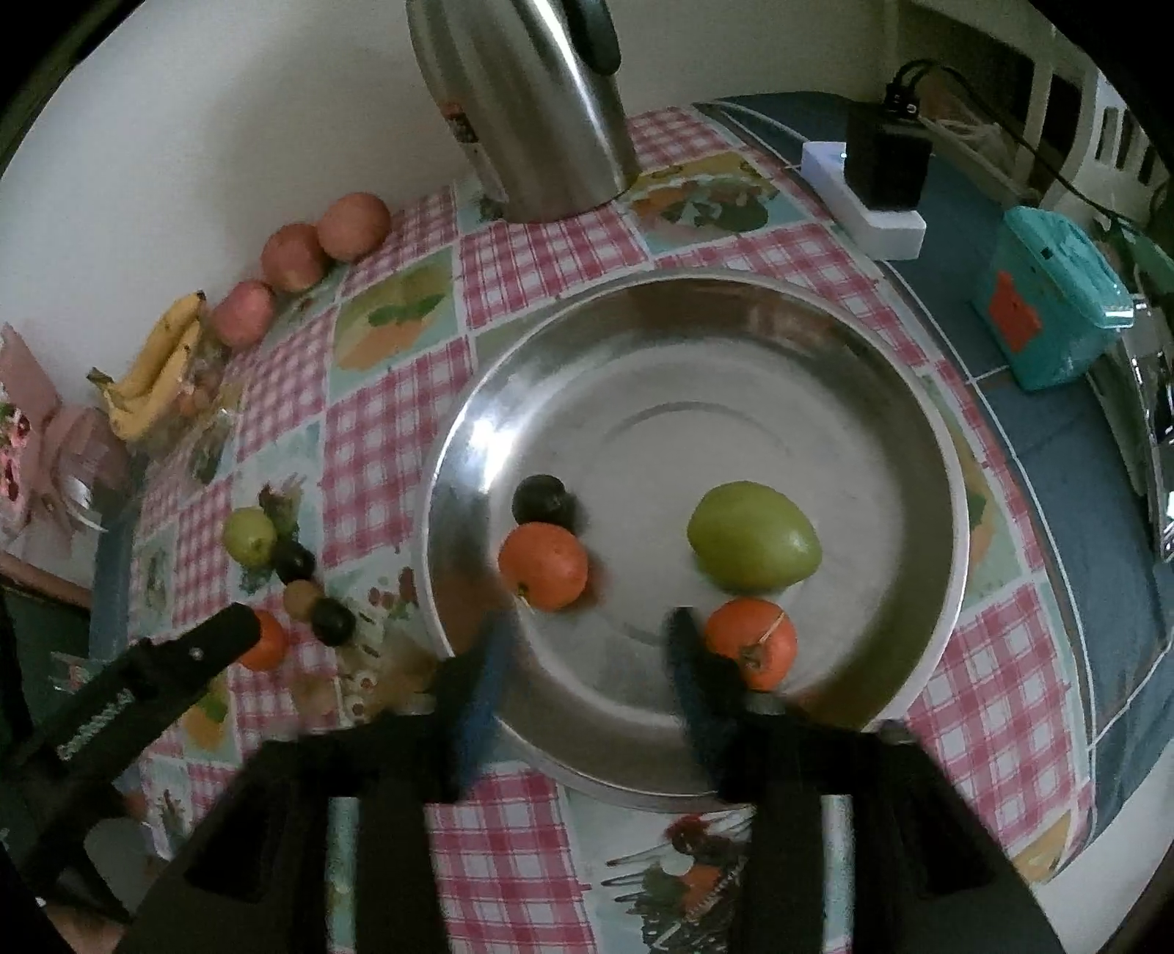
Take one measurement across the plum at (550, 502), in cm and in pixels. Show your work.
Actual size: about 2.8 cm
Opposite edges: (513, 496), (577, 507)
Apparent size = sqrt((577 - 513)^2 + (507 - 496)^2) = 65 px
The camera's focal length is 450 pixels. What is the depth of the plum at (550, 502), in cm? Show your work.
Depth = focal length * actual size / apparent size = 450 * 2.8 / 65 = 19.4 cm
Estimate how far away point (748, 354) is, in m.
0.200
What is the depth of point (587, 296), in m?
0.205
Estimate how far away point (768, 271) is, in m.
0.219
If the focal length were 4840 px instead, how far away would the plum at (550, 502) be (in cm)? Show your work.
Depth = focal length * actual size / apparent size = 4840 * 2.8 / 65 = 208.5 cm
